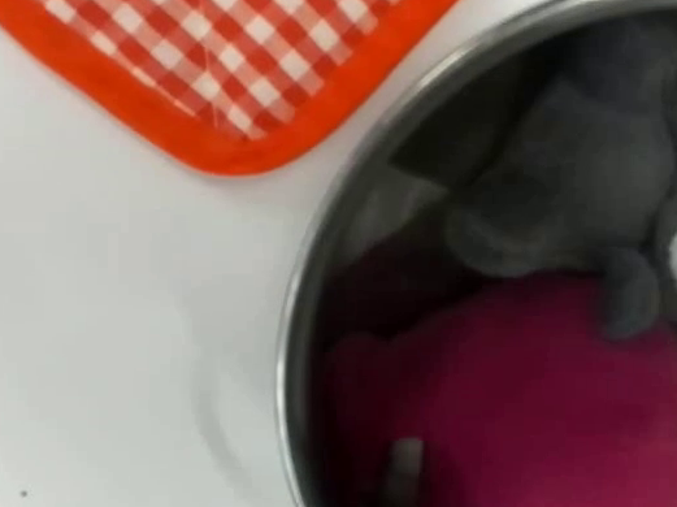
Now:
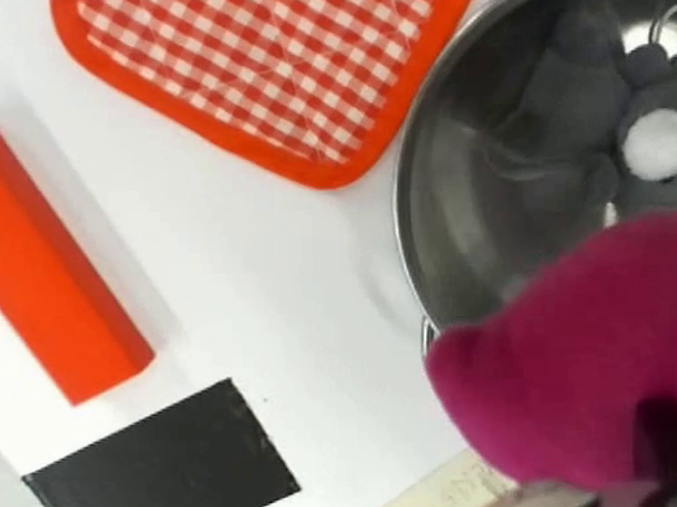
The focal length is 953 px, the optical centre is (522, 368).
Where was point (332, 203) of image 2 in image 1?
[219, 198]
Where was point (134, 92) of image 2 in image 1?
out of view
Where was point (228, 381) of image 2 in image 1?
out of view
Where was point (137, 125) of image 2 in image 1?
out of view
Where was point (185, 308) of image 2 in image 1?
out of view
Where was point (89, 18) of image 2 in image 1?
out of view
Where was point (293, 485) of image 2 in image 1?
out of view
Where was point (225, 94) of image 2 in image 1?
out of view
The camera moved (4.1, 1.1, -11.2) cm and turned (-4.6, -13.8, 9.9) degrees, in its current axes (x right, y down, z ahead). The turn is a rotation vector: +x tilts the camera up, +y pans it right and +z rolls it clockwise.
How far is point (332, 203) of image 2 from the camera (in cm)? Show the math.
In image 1: (219, 198)
Lens distortion: small
With the camera's turn undone = (219, 198) rotated by (4.6, 13.8, -9.9) degrees = (424, 162)
Shift in x = 424 − 332 = 92 px
Pixels from centre = 424 − 522 = -98 px
Depth = (focal length × move right − pixels from centre × move ahead) / shift = (953 × 4.1 − (-98) × (-11.2)) / 92 = (3907.3 − 1097.6) / 92 = 2809.7 / 92 = 30.5 cm
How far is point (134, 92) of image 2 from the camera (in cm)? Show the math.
In image 1: out of view, so can't triangulate
Depth ≈ 28.9 cm
